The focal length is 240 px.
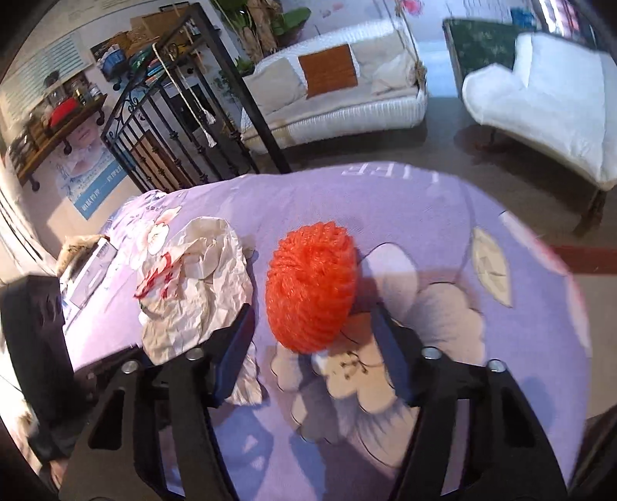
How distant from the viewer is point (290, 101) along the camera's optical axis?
1418 mm

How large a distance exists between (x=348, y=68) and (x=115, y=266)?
1.554 metres

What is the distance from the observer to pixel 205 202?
0.347 meters

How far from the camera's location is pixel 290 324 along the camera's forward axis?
0.383 ft

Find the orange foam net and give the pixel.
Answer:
(311,287)

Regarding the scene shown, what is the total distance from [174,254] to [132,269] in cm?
30.4

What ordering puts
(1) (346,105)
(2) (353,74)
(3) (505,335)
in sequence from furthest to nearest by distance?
(2) (353,74) → (1) (346,105) → (3) (505,335)

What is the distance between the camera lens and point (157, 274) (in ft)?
0.518

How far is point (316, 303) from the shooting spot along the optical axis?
0.108 metres

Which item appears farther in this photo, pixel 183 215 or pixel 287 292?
pixel 183 215

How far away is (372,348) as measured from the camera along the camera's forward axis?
0.424 ft

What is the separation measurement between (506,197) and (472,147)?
16.52 inches

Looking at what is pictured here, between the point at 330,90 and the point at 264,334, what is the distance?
156.0 centimetres

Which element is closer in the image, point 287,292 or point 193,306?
point 287,292

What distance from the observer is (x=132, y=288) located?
31.1 cm

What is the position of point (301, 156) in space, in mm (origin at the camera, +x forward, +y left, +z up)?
(1489, 77, 614)

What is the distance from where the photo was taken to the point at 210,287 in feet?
0.568

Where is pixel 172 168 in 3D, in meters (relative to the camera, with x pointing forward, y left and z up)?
(1.025, 0.725, 0.417)
